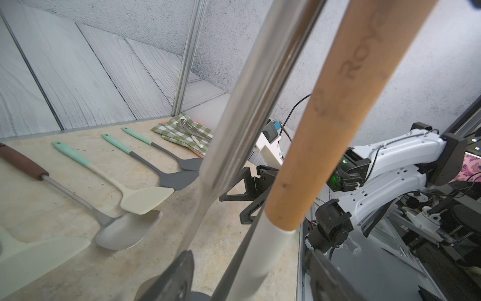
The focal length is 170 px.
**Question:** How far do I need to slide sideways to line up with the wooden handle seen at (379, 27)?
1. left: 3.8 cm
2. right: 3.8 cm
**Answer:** 2

